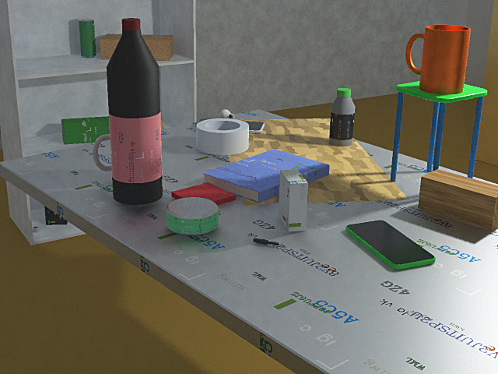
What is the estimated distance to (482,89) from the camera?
4.334 ft

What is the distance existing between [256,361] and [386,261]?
895mm

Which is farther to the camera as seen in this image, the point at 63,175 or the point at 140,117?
the point at 63,175

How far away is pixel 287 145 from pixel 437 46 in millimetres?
448

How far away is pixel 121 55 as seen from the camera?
119.4 centimetres

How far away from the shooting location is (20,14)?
2.52 m

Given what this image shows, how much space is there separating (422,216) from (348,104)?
1.354ft

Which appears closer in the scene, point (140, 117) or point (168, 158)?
point (140, 117)

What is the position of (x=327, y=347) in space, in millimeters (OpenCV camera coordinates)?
(93, 190, 867)

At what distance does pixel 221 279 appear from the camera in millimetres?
1021

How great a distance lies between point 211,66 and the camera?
3920 mm

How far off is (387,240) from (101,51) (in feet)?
5.61

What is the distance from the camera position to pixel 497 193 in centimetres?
118.7

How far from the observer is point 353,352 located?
0.86 metres

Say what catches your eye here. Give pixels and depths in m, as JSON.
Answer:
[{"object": "tile", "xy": [205, 192], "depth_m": 1.305}, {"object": "bottle", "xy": [341, 119], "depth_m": 1.581}]

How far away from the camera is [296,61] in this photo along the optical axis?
4.20 metres

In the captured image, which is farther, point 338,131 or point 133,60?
point 338,131

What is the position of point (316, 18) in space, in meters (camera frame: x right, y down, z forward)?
(0.385, -0.963, 4.175)
